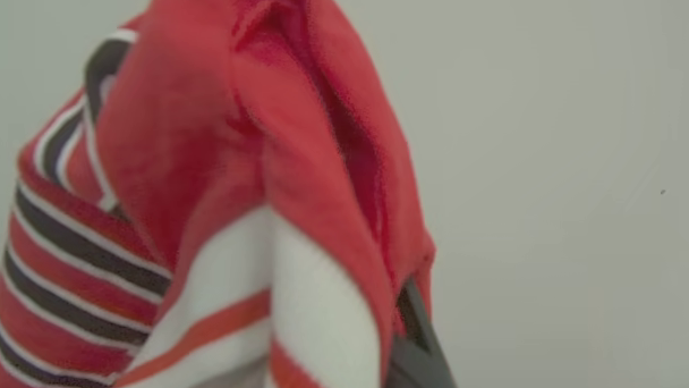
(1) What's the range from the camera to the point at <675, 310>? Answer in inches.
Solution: 18.8 inches
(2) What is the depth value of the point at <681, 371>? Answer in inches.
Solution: 20.4 inches
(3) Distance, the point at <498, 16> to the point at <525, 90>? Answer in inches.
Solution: 2.1 inches
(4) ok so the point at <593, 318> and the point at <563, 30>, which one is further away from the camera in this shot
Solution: the point at <593, 318>
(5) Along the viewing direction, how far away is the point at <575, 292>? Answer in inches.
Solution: 17.2 inches
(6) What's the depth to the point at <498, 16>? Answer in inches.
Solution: 13.2 inches
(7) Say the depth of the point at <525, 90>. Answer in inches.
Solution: 14.1 inches
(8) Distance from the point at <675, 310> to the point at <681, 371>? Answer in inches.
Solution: 3.5 inches
